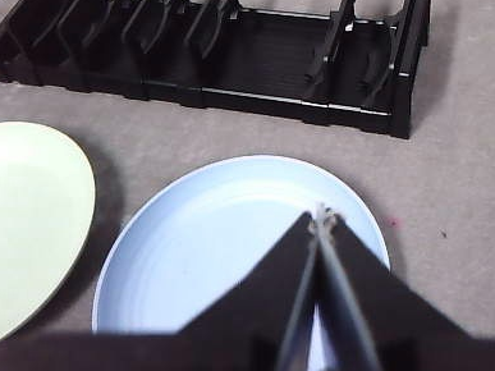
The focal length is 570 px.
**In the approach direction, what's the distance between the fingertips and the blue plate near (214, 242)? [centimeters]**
25.3

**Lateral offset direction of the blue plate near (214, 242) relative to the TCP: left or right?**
left

